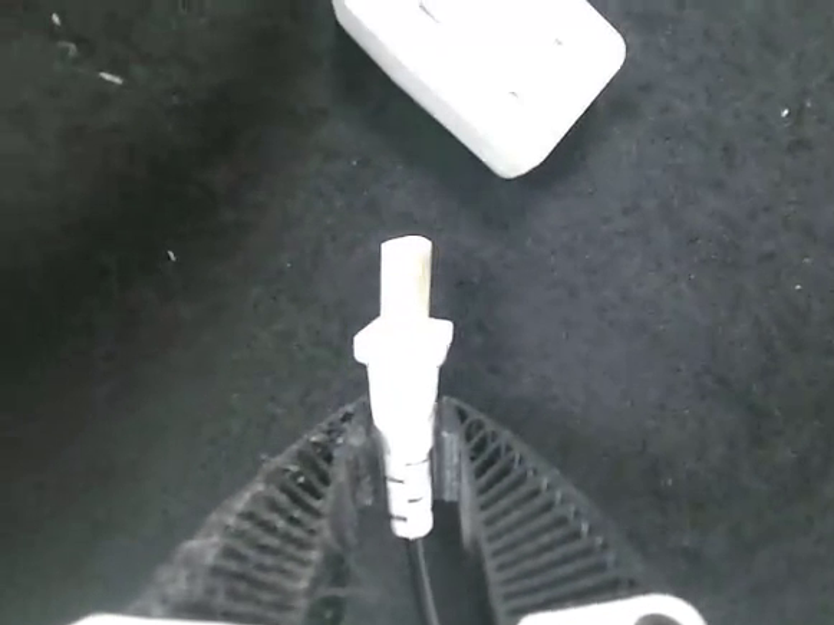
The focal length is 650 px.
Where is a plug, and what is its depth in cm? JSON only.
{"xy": [405, 377], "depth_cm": 11.2}
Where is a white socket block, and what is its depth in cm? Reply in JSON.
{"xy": [483, 66], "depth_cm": 11.1}
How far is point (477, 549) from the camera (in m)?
0.093
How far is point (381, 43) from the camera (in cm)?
11.2
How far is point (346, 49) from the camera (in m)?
0.128
